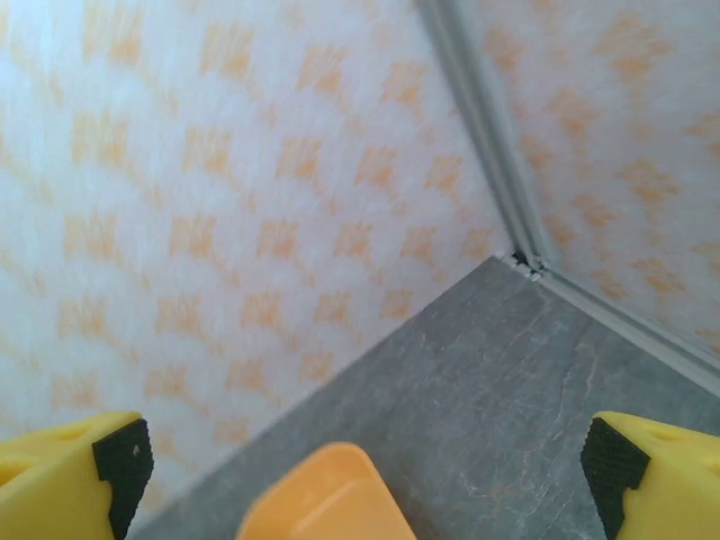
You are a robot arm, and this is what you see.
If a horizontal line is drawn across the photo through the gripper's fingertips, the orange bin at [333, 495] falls below it.
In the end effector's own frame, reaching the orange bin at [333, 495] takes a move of 3.4 cm left, 36.1 cm down and 25.1 cm forward.
